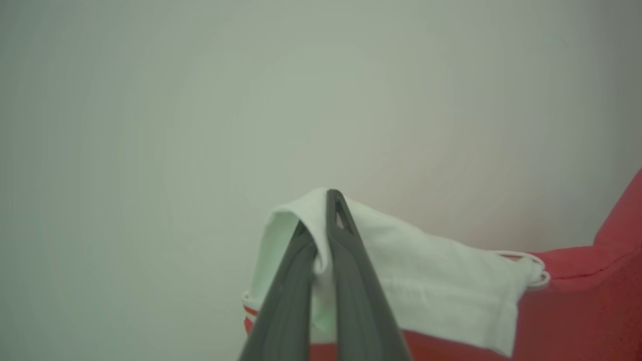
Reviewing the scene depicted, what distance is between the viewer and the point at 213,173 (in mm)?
240

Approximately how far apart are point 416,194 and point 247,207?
0.702 ft

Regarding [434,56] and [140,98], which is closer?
[140,98]

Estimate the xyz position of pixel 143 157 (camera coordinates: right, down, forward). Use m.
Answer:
(-0.168, -0.034, 0.224)

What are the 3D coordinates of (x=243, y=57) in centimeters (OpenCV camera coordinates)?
(-8.0, -13.8, 24.3)

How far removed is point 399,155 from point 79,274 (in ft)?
1.157

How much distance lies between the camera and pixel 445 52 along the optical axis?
0.291m

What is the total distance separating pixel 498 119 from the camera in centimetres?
34.2

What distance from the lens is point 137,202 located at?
8.72 inches

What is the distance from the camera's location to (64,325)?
0.207 meters

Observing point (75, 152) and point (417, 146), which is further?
point (417, 146)

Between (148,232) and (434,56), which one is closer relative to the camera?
(148,232)

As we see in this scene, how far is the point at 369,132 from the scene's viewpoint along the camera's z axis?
0.912 feet

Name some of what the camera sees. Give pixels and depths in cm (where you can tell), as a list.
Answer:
- garment (448, 288)
- plain pale wall (201, 100): 24.3 cm

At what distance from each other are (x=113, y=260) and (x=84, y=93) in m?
0.175

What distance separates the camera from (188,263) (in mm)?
236

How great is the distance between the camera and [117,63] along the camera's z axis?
0.796 feet

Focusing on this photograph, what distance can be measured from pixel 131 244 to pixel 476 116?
430 mm
